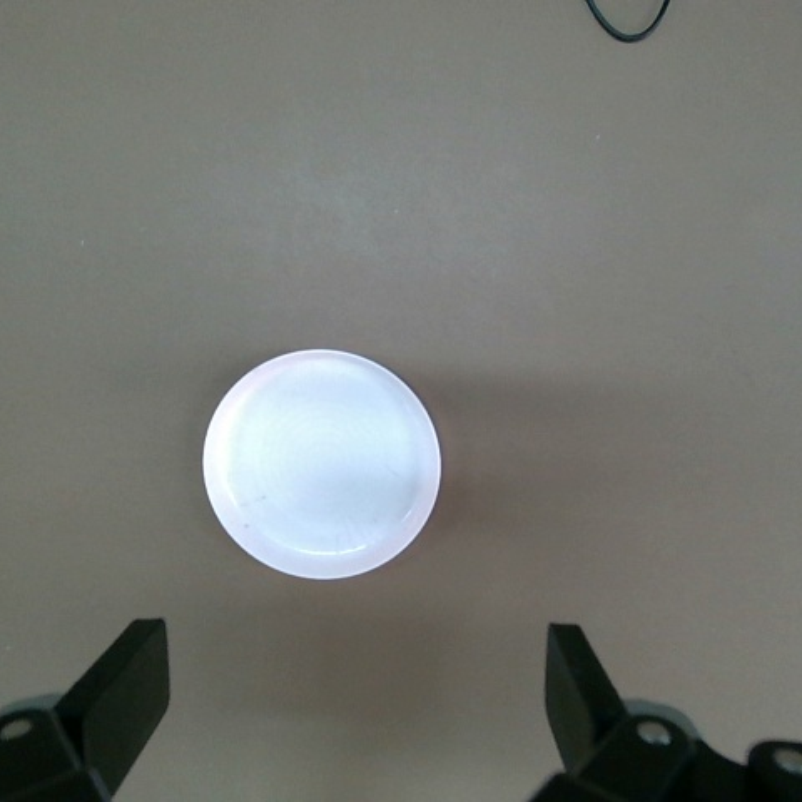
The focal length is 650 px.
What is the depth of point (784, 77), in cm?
47.1
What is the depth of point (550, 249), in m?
0.492
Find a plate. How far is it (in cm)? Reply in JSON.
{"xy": [321, 443], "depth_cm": 51.6}
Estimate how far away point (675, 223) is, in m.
0.490
